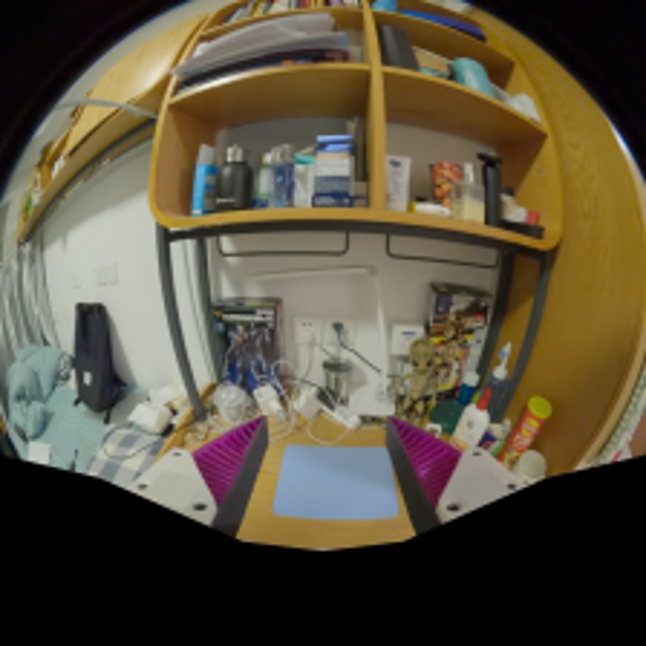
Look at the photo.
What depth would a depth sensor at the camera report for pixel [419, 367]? 24.9 inches
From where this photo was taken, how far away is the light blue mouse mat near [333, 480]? 19.5 inches
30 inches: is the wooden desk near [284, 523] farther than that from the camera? no
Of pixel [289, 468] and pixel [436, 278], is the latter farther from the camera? yes
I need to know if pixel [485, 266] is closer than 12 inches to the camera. no
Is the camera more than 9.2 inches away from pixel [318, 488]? yes
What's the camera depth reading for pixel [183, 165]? 16.7 inches
